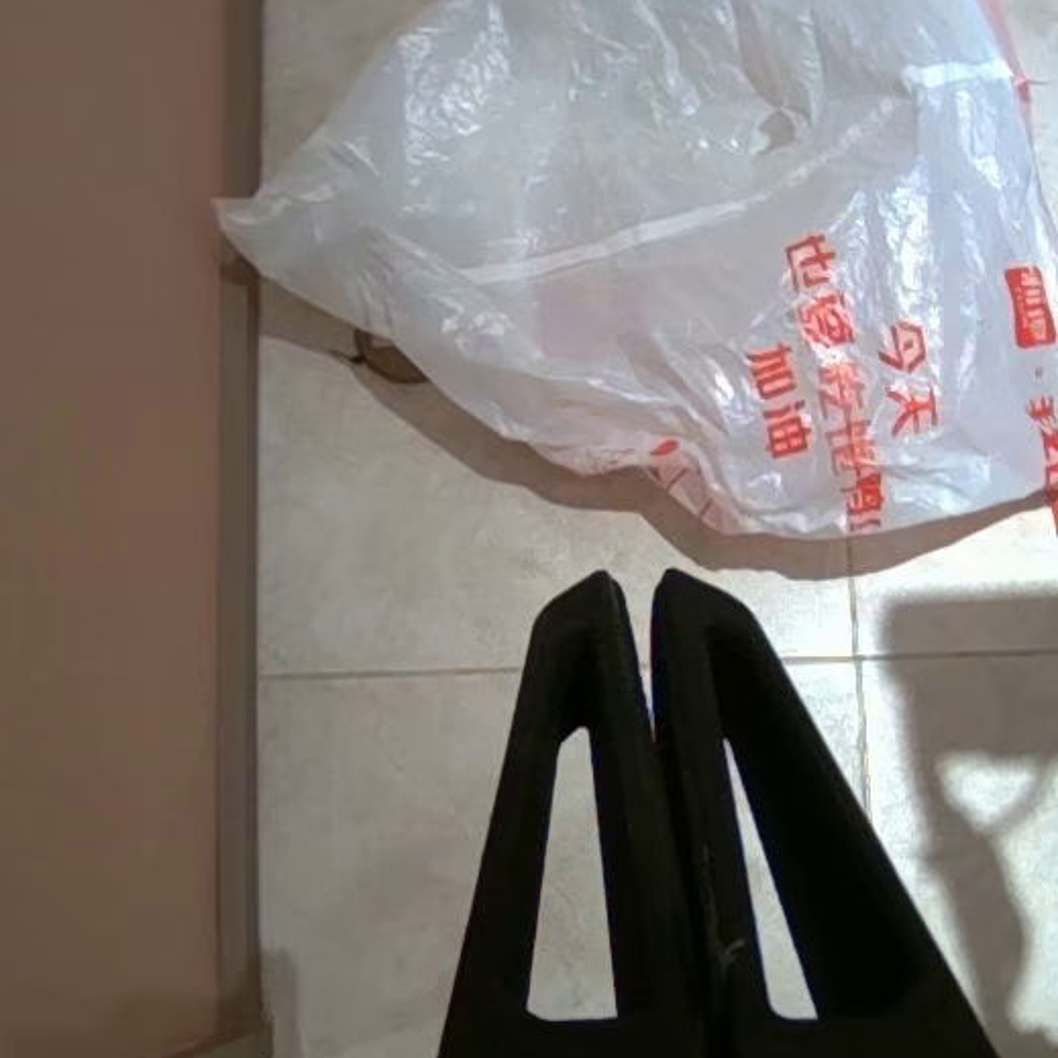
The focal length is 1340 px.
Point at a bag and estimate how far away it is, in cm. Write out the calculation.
Pixel: (659, 194)
Edge pixels: (227, 231), (1054, 231)
Size in pixels = 1054 − 227 = 827 px
True size ≈ 38.0 cm
Distance = focal length × true size ÷ size in pixels = 1340 × 38.0 ÷ 827 = 61.6 cm
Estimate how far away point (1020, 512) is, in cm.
67.9
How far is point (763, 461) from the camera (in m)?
0.591
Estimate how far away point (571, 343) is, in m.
0.624
